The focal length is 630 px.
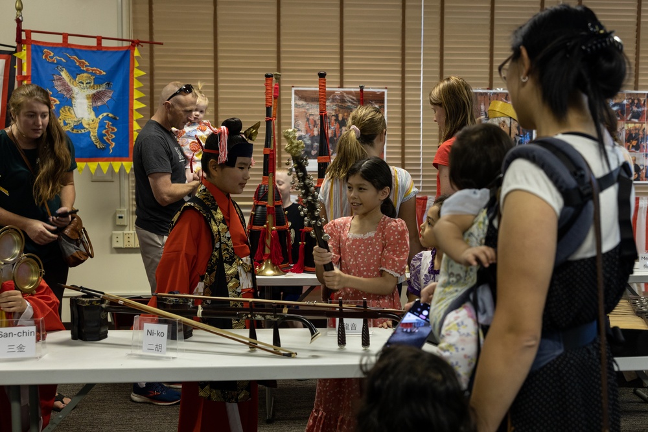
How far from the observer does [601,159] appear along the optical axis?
1.05 metres

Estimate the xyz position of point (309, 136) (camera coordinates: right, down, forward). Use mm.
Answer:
(-116, -637, 5062)

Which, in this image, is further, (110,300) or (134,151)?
(134,151)

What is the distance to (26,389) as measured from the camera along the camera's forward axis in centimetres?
212

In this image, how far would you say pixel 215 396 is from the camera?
6.84ft

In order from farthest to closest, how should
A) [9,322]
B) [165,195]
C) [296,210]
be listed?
[296,210] > [165,195] > [9,322]

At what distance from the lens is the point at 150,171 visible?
11.5 feet

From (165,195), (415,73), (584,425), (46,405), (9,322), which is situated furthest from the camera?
(415,73)

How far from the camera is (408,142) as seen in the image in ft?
16.9

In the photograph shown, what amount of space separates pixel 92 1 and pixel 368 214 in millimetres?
3348

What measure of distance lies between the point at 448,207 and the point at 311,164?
3.89 metres

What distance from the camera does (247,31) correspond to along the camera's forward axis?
4.91 meters

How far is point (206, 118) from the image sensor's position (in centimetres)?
489

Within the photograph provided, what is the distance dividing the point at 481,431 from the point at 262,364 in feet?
2.65

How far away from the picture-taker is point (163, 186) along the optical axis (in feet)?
11.4

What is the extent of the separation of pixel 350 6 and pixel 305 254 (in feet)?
8.05

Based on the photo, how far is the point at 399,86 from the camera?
5.09 meters

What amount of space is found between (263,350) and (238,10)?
3.65m

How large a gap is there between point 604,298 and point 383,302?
132cm

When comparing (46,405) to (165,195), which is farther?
(165,195)

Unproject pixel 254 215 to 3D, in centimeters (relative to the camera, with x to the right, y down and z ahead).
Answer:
(-37, 0, 332)

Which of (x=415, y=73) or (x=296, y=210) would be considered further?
(x=415, y=73)

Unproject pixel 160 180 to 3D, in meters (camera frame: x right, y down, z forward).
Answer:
(-0.90, -0.20, 3.50)
